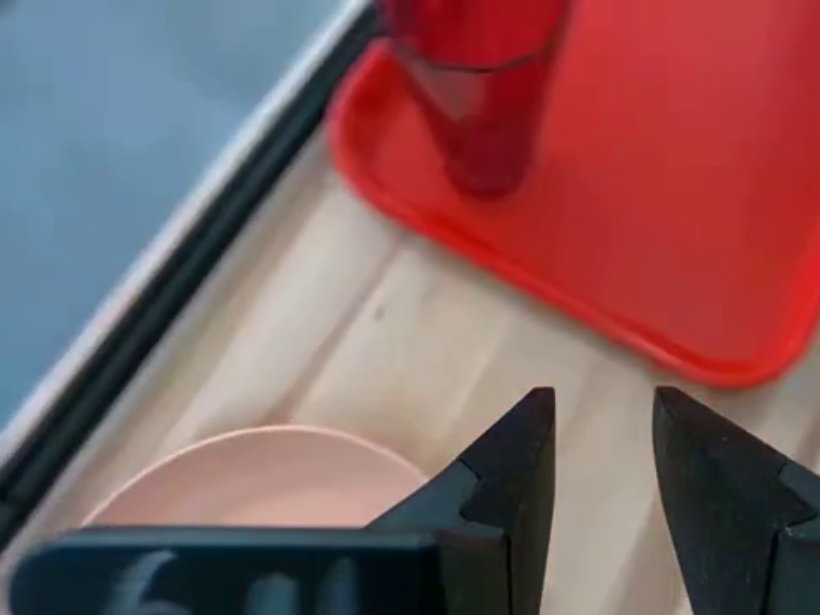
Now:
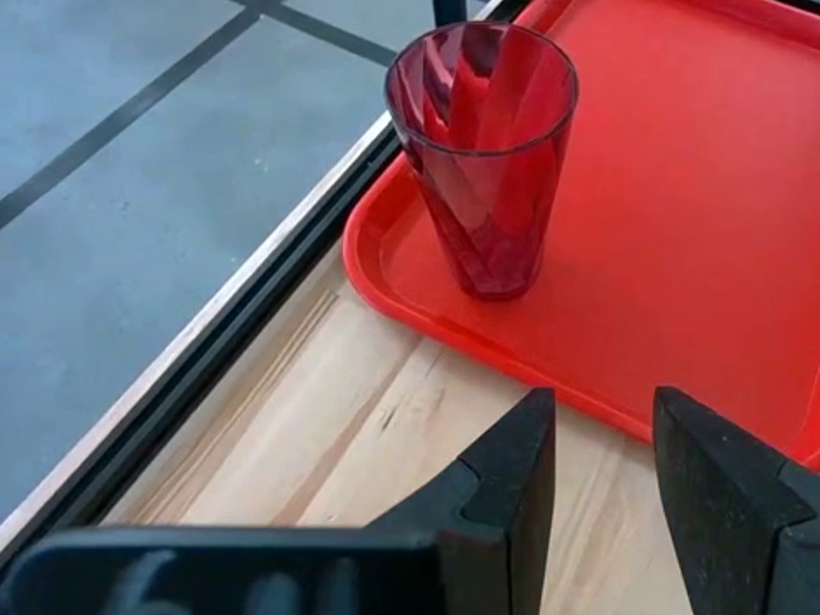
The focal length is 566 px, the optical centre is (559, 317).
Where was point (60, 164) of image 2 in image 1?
out of view
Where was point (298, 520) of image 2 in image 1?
[301, 404]
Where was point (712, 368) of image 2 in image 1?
[692, 274]
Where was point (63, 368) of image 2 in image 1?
[49, 219]
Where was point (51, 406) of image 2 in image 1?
[44, 258]
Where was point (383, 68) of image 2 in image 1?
out of view
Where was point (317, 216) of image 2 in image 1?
[301, 100]
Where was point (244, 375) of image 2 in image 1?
[240, 265]
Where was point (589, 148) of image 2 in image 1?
[587, 30]
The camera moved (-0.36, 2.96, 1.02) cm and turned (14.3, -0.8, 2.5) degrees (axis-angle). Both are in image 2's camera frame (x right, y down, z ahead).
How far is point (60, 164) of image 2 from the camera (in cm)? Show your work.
In image 1: out of view, so can't triangulate
Estimated depth ≈ 146.3 cm
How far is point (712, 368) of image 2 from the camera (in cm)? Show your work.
In image 1: (692, 274)
Lens distortion: small
With the camera's turn undone = (692, 274) rotated by (-14.3, 0.8, -2.5) degrees = (703, 410)
Parallax in y = 410 - 368 = 42 px
Pixels from centre = 410 - 317 = 93 px
Depth = (focal length · move down - pixels from centre · move ahead) / parallax = (566 · 2.96 - 93 · 1.02) / 42 = (1675.36 - 94.86) / 42 = 1580.5 / 42 = 37.6 cm
